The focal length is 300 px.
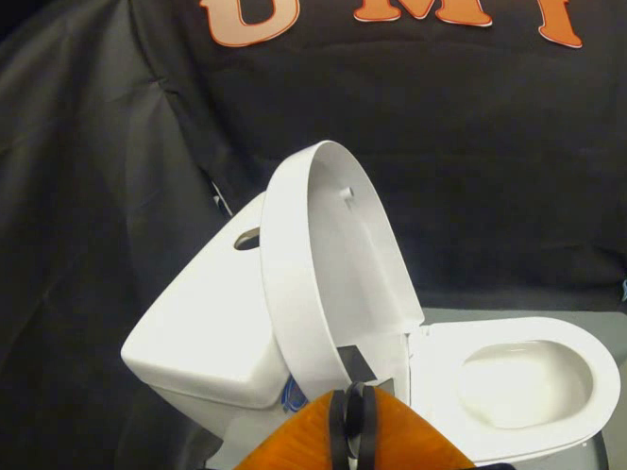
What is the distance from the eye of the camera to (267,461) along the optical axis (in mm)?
72

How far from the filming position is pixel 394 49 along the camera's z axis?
2.226ft

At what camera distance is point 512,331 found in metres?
0.532

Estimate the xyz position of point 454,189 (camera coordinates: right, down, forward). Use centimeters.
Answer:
(46.2, -18.6, 92.7)

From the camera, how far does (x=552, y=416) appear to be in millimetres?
367

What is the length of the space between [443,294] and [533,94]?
104.9 centimetres

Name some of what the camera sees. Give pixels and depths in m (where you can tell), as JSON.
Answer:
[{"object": "blue hose", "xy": [292, 393], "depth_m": 0.199}, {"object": "lid", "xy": [331, 270]}]

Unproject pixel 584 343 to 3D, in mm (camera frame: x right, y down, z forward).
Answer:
(567, 248, 407)

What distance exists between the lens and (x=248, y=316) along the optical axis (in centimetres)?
22.7

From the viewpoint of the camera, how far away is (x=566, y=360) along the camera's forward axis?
1.408 feet

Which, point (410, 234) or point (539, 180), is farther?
point (410, 234)

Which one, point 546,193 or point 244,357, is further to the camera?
point 546,193

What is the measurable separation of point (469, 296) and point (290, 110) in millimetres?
1153

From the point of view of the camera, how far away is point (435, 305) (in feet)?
4.356

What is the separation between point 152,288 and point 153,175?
409mm

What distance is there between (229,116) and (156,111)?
10.24 inches

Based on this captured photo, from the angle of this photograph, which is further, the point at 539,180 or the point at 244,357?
the point at 539,180

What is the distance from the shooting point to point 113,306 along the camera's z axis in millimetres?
738
